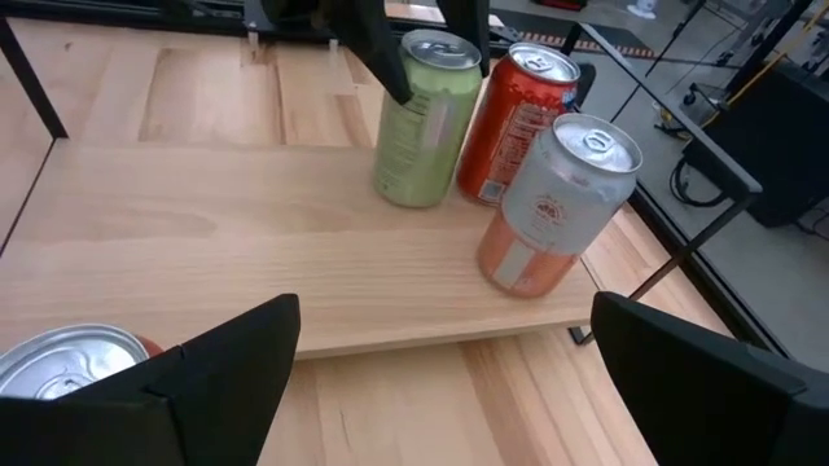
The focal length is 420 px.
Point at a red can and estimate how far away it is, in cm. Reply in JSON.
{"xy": [520, 117], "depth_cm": 30.6}
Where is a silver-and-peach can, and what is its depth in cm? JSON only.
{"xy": [551, 206], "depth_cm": 25.1}
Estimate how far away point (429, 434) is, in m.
0.280
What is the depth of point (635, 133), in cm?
237.0
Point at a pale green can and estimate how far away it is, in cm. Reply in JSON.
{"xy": [421, 123], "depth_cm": 29.1}
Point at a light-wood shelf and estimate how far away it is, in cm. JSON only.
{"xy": [233, 246], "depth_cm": 29.6}
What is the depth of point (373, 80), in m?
0.571
